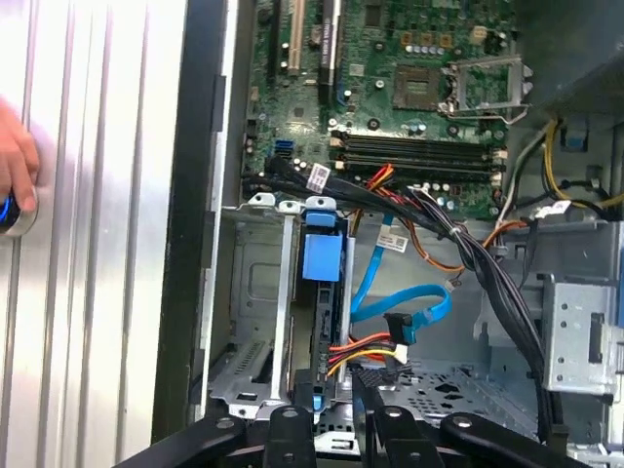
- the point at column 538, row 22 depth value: 33.3 centimetres.
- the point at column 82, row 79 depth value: 38.9 centimetres.
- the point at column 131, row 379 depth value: 38.5 centimetres.
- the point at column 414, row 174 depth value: 35.1 centimetres.
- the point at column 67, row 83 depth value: 38.9 centimetres.
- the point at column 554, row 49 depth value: 30.6 centimetres.
